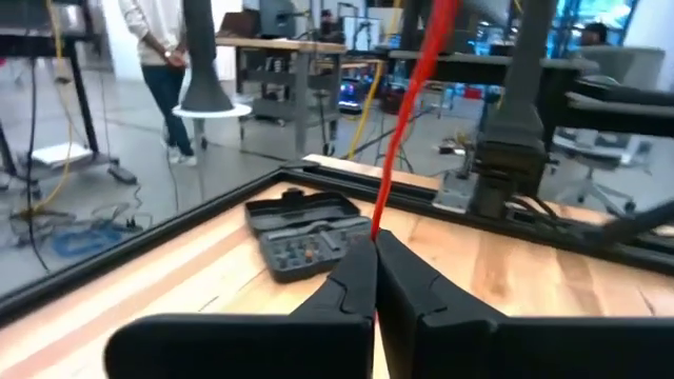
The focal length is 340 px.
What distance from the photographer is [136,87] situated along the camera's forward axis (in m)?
5.18

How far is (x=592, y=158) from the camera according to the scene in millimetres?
2287

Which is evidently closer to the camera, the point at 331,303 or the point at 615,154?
the point at 331,303

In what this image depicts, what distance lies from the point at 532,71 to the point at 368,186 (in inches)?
11.52

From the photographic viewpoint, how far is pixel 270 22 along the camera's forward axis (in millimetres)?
3605

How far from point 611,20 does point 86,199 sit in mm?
5028

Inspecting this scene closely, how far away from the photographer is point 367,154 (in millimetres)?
3190

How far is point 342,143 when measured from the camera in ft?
11.11

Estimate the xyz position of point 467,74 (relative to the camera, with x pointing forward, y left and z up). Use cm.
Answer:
(80.8, -30.2, 28.2)

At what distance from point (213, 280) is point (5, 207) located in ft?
7.87

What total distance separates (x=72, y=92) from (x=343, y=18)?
3.07 metres

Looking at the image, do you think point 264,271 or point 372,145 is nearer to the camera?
point 264,271

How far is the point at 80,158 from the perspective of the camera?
228.7cm

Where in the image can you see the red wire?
[405, 116]

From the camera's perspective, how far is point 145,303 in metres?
0.33

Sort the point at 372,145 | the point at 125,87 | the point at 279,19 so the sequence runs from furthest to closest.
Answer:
the point at 125,87, the point at 279,19, the point at 372,145

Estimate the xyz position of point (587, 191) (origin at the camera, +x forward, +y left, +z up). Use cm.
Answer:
(247.8, -181.3, 1.2)

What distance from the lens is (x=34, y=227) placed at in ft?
5.84
